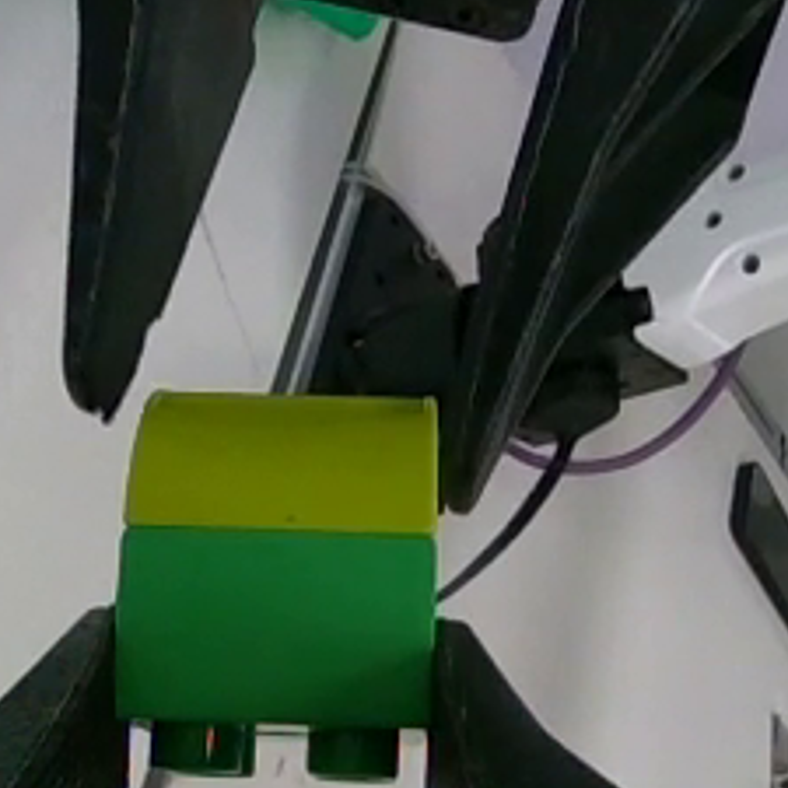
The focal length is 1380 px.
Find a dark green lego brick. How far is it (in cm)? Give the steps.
Position in the image: (243, 625)
Edges: (116, 621), (431, 634)
Span in pixels = √((431 - 116)² + (634 - 621)²) = 315 px
Real span ≈ 3.0 cm
Distance from the camera = focal length · real span / span in pixels = 1380 · 3.0 / 315 = 13.1 cm
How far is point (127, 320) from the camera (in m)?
0.168
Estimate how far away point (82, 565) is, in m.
0.461
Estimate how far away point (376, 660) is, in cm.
13.1
